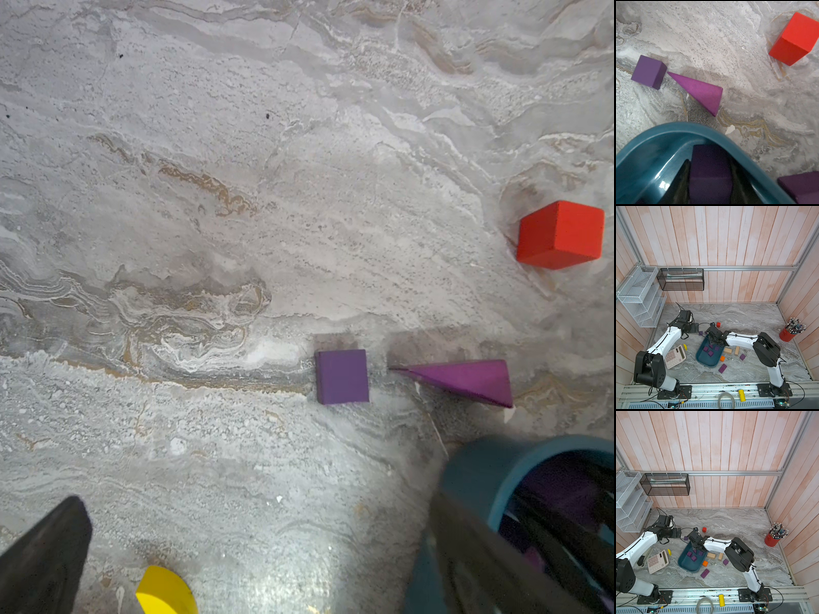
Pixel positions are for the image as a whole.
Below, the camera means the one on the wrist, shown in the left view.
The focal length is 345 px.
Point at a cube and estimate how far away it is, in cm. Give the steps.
Pixel: (342, 376)
Endpoints: (315, 379), (367, 375)
Size in the image = sqrt((367 - 315)^2 + (379 - 375)^2) = 52 px
True size ≈ 3.1 cm
Depth = focal length * true size / size in the image = 345 * 3.1 / 52 = 20.6 cm
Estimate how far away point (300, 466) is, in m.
0.21
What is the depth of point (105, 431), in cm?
21.2
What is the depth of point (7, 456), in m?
0.21
